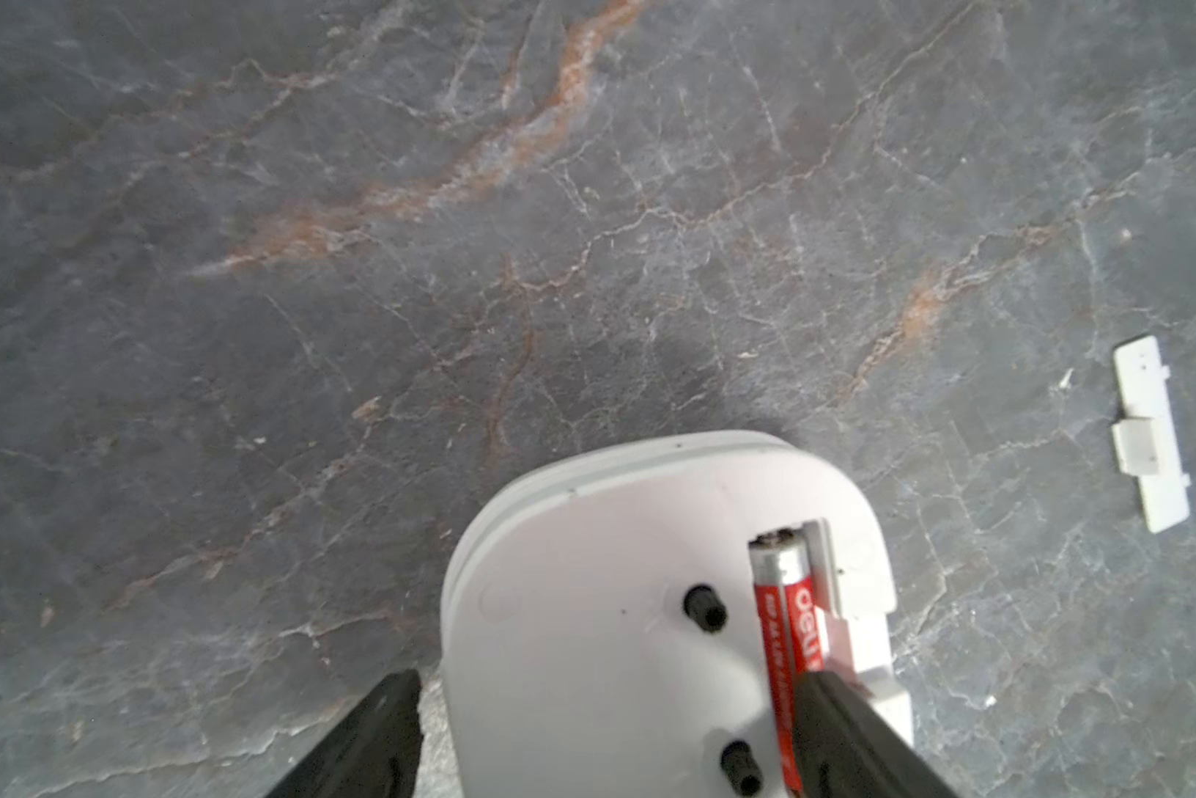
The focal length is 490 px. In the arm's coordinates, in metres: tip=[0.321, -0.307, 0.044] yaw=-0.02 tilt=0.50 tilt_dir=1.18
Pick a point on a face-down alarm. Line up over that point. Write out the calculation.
Face-down alarm: pixel (590, 609)
Where the gripper would land: (599, 705)
Offset right in the picture ≈ -0.003 m
Offset up in the picture ≈ 0.020 m
Picture right, in the arm's axes = (cos(yaw), sin(yaw)) = (cos(-0.02), sin(-0.02)) = (1.000, -0.020)
Picture up, in the arm's axes = (-sin(yaw), cos(yaw)) = (0.020, 1.000)
Move = offset right × picture right + offset up × picture up = -0.003 × (1.000, -0.020) + 0.020 × (0.020, 1.000) = (-0.003, 0.020) m
Goal = tip + move = (0.321, -0.307) + (-0.003, 0.020) = (0.318, -0.287) m
Distance to move = √((-0.003)² + 0.020²) = 0.02022 m
Lined up before moving (within 0.02 m)? 0.02022 ≥ 0.02, so no
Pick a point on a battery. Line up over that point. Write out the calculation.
Battery: pixel (783, 632)
Where the gripper would land: (599, 705)
Offset right in the picture ≈ 0.034 m
Offset up in the picture ≈ 0.014 m
Picture right, in the arm's axes = (cos(yaw), sin(yaw)) = (cos(-0.02), sin(-0.02)) = (1.000, -0.020)
Picture up, in the arm's axes = (-sin(yaw), cos(yaw)) = (0.020, 1.000)
Move = offset right × picture right + offset up × picture up = 0.034 × (1.000, -0.020) + 0.014 × (0.020, 1.000) = (0.034, 0.013) m
Goal = tip + move = (0.321, -0.307) + (0.034, 0.013) = (0.355, -0.294) m
Distance to move = √(0.034² + 0.013²) = 0.036 m
Lined up before moving (within 0.02 m)? 0.036 ≥ 0.02, so no
